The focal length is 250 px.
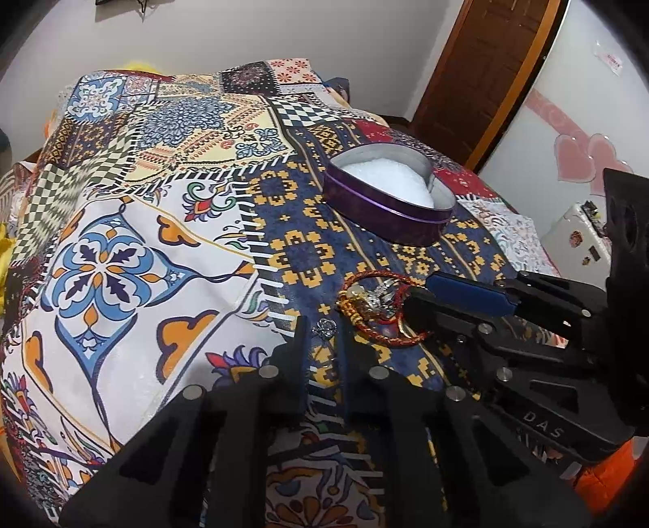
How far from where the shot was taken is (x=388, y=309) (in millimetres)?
136

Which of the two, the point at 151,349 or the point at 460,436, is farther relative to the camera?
the point at 151,349

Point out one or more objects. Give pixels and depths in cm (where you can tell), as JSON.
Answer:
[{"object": "quilt", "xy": [122, 228], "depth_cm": 11.9}, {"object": "red cord bracelet", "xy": [375, 280]}, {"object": "small silver charm", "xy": [325, 328], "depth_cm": 12.9}]

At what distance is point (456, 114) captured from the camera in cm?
143.5

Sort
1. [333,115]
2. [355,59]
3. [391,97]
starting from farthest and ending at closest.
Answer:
1. [391,97]
2. [355,59]
3. [333,115]

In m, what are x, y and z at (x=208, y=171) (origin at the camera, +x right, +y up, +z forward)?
(-0.102, 0.079, 0.191)

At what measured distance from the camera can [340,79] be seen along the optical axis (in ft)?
3.792

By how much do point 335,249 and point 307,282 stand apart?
1.26 inches

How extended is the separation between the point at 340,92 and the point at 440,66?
1.022m

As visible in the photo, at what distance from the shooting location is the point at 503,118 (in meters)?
0.741

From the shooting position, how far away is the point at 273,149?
22.4 cm

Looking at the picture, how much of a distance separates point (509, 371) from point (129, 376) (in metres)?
0.144

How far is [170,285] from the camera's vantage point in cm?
11.2

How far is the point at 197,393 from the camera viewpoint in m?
0.062

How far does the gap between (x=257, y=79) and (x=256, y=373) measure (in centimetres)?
69.2

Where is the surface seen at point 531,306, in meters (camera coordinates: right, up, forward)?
(0.119, -0.025, 0.106)

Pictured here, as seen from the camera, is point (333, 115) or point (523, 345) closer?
point (523, 345)

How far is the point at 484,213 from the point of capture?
0.674 feet
